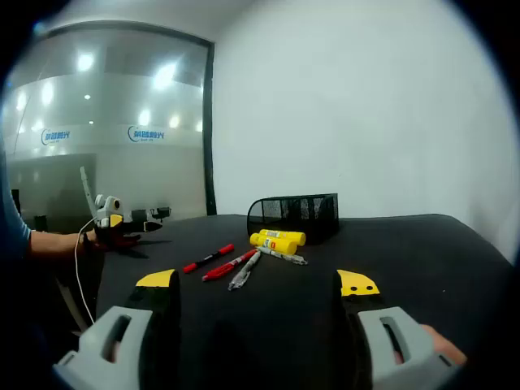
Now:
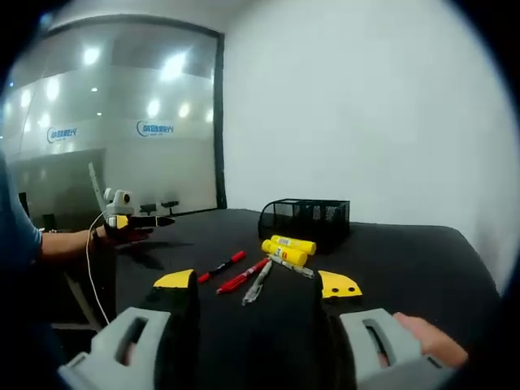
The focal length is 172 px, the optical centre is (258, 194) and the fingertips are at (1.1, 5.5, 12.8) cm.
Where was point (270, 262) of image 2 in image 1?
[258, 252]
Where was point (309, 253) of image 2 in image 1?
[299, 243]
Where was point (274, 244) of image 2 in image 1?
[262, 236]
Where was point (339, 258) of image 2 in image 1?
[331, 248]
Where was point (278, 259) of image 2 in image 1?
[266, 250]
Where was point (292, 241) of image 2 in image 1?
[280, 233]
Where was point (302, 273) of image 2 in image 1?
[292, 260]
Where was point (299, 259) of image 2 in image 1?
[288, 247]
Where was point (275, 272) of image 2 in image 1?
[263, 260]
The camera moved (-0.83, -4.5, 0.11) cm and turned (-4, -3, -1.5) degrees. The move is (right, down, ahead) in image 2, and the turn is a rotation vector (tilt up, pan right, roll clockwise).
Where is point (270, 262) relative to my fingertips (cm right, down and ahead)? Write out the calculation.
In image 1: (258, 252)
Lens distortion: too large to triangulate
Depth by eye ≈ 30.9 cm
Right of the camera ≈ 2.2 cm
Down from the camera ≈ 13.1 cm
Offset = (right, down, depth) - fingertips = (2.2, 13.1, 30.9) - (1.1, 5.5, 12.8) = (1.1, 7.6, 18.1) cm
Is that point where the fingertips would close? no
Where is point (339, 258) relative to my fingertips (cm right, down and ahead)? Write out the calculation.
In image 1: (331, 248)
Lens distortion: too large to triangulate
Depth by eye ≈ 30.3 cm
Right of the camera ≈ 16.3 cm
Down from the camera ≈ 13.0 cm
Offset = (right, down, depth) - fingertips = (16.3, 13.0, 30.3) - (1.1, 5.5, 12.8) = (15.2, 7.5, 17.5) cm
Is that point where the fingertips would close? no
